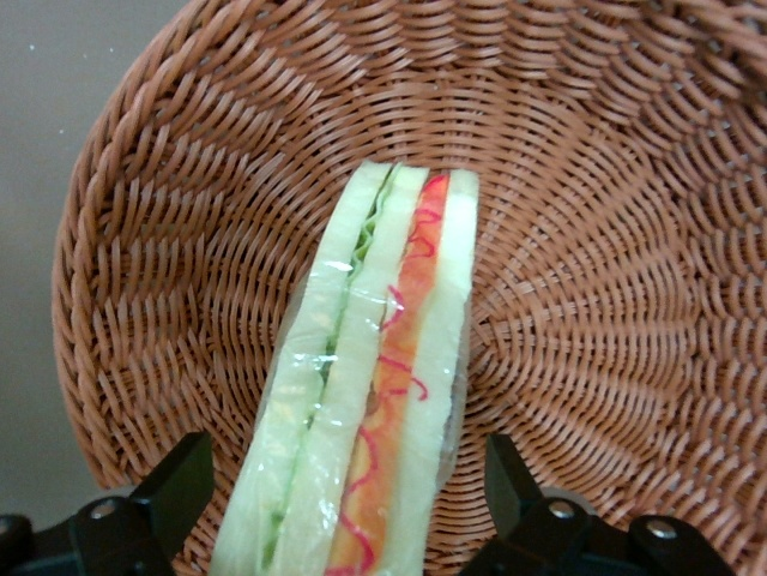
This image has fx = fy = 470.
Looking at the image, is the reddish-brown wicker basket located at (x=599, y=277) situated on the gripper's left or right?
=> right
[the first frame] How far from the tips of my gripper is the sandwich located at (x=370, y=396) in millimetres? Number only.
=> 46
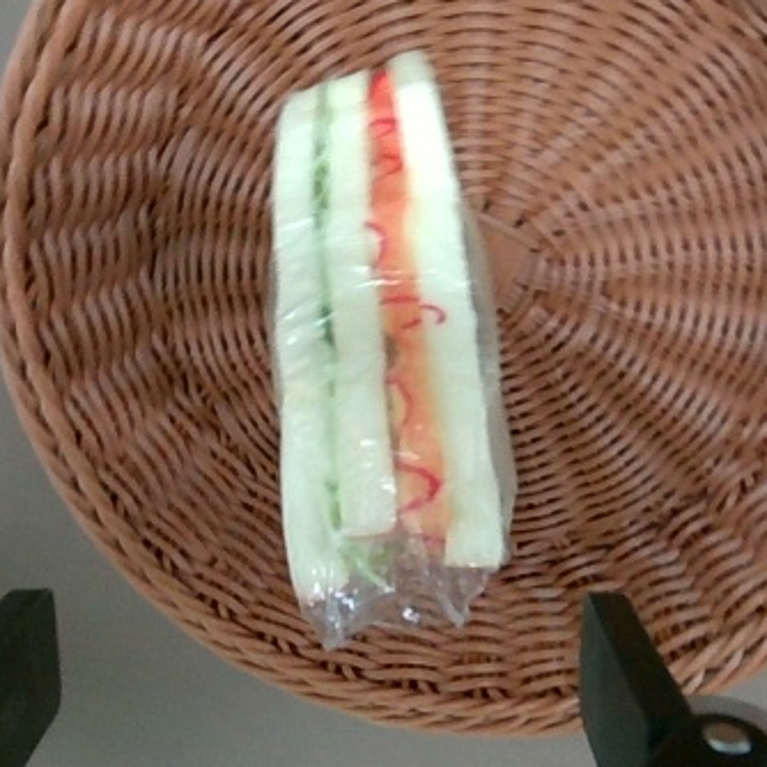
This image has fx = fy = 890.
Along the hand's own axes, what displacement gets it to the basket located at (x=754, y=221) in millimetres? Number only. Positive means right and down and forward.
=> [126, -64, 126]
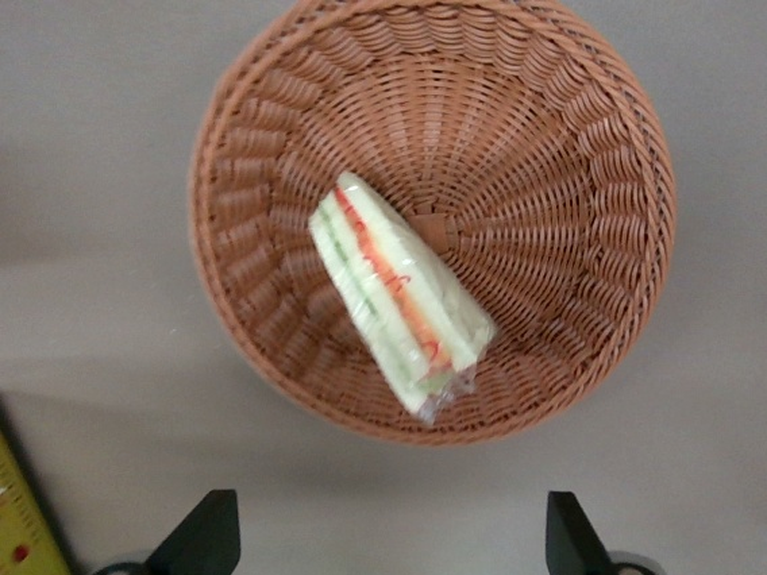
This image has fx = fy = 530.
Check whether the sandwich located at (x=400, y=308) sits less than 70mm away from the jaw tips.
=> no
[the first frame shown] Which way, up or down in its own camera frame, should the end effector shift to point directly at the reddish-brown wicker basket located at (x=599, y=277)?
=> up
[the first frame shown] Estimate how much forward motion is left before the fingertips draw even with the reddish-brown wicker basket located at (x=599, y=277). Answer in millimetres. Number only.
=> 37
